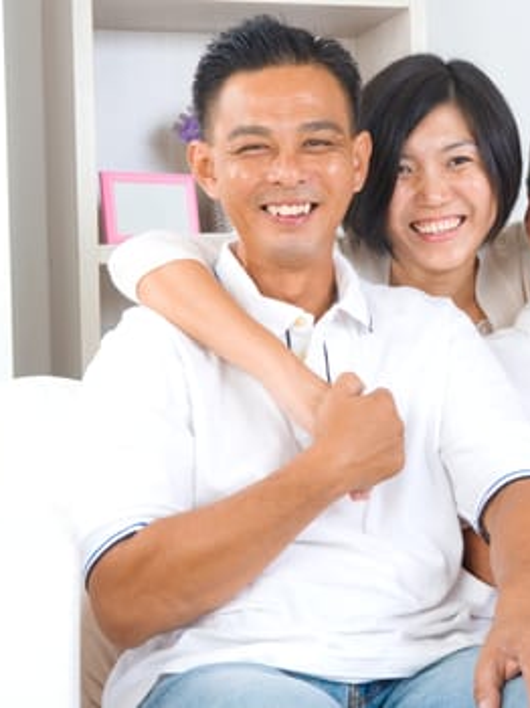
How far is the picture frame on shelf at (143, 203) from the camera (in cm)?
327.5
